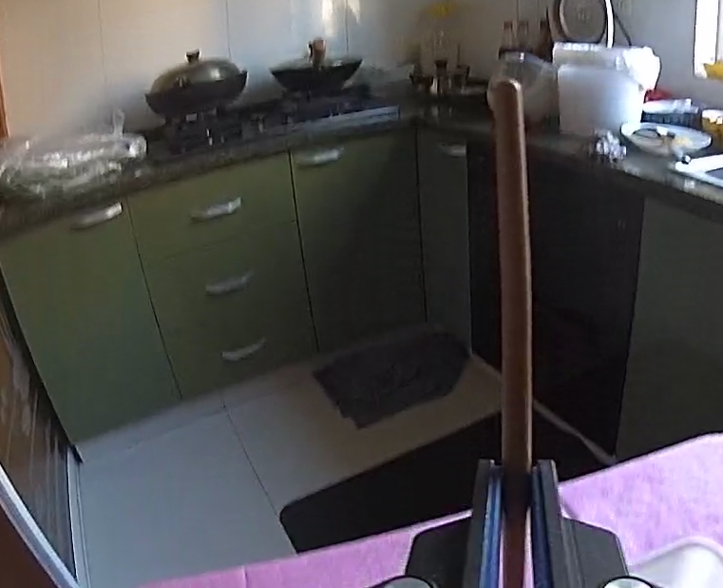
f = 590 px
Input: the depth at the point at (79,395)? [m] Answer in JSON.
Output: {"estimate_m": 1.61}
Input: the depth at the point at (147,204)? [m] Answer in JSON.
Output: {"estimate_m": 1.49}
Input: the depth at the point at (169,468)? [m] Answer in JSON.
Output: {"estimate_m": 1.61}
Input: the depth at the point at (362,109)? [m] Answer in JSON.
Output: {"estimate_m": 1.76}
